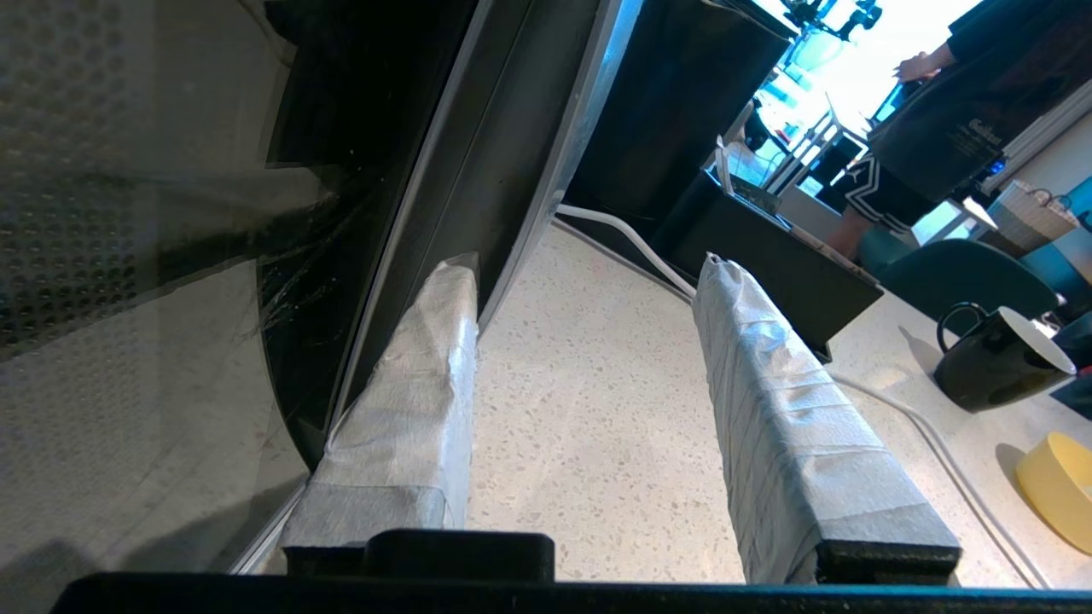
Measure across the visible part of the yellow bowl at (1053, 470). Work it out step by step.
Real size ≈ 9.5 cm
Edges: (1053, 432), (1053, 530)
Size in the image = 530 - 432 = 98 px
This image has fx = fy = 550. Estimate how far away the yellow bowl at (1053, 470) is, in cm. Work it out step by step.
Distance from the camera = focal length × real size / size in the image = 550 × 9.5 / 98 = 53.3 cm
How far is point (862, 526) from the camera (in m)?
0.072
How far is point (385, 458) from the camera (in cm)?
8.0
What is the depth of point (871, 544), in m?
0.069
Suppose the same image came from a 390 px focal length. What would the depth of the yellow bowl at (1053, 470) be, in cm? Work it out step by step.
Distance from the camera = focal length × real size / size in the image = 390 × 9.5 / 98 = 37.8 cm
